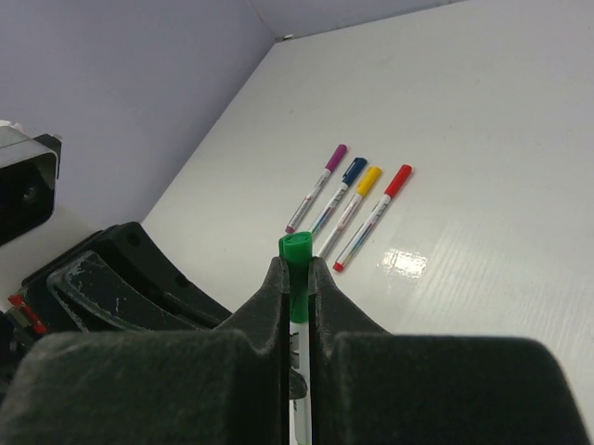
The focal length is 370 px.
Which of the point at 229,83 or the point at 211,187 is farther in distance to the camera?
the point at 229,83

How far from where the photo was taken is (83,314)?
0.516 ft

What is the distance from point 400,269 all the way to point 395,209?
72 mm

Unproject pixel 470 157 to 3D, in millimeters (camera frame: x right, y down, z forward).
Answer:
(173, -73, 376)

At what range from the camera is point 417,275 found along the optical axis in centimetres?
34.0

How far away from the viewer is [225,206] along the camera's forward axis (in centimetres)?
59.4

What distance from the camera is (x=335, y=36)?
698 millimetres

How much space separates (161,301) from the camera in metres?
0.180

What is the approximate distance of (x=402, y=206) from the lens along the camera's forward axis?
392 millimetres

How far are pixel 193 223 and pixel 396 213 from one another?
0.369 m

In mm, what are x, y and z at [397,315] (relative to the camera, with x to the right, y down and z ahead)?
(86, 80, 330)

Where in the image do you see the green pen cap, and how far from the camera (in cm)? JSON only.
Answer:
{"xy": [297, 254], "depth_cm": 13.7}

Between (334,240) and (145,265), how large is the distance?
26.3 centimetres

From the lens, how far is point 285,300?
0.098 meters

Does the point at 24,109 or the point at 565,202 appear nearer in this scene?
the point at 565,202

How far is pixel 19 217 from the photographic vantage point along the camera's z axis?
15.4cm

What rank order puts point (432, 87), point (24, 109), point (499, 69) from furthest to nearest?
point (24, 109) → point (432, 87) → point (499, 69)

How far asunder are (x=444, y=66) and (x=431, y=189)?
0.662 ft
